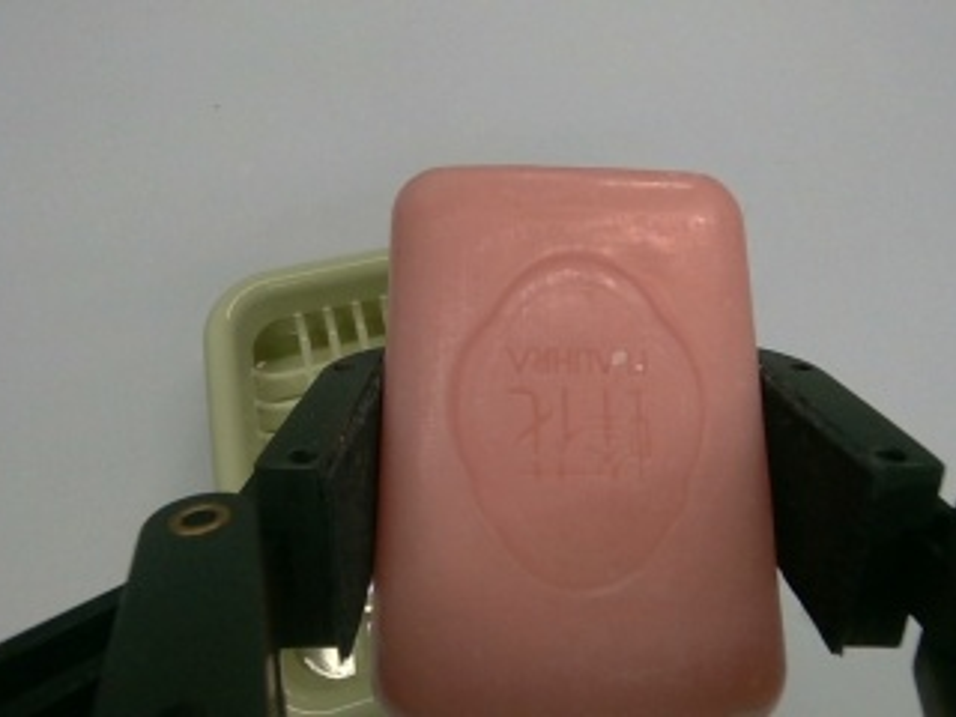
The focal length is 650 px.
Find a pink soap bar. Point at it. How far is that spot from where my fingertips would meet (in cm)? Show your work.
Where the fingertips would meet: at (554, 395), depth ≈ 11.2 cm
Pink soap bar: at (578, 572), depth ≈ 7.6 cm
Ahead = object depth − fingertip depth = 7.6 − 11.2 = -3.6 cm
Right of the fingertips ≈ -0.1 cm
Down from the fingertips ≈ 1.9 cm
Straight-line distance = √(ahead² + right² + down²) = √((-3.6)² + (-0.1)² + 1.9²) = 4.1 cm
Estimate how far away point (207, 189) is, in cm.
23.8
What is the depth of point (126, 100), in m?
0.255
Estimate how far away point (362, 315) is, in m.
0.198
